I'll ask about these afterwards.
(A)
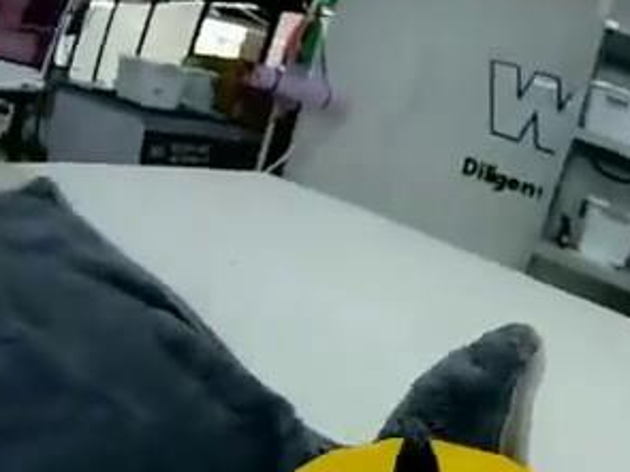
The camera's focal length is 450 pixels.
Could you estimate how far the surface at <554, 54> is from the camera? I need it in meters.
2.25 meters
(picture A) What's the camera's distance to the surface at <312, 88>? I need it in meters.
2.49 meters
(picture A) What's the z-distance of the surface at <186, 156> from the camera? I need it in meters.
2.52 meters
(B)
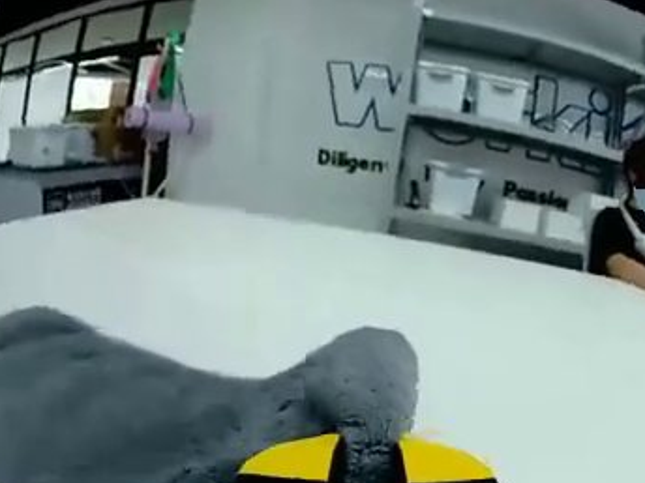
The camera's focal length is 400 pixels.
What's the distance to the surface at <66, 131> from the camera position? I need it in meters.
2.02 meters
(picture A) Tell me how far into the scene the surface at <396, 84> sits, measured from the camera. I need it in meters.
2.70 meters
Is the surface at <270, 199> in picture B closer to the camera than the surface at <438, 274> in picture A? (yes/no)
No
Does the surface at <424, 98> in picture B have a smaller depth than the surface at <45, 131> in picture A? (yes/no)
Yes
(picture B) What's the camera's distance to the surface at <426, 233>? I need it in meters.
2.55 meters
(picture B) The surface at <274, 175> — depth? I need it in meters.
2.80 meters
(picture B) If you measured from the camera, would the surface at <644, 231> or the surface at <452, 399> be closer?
The surface at <452, 399>
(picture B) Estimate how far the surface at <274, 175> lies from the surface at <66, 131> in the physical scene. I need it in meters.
1.49 meters
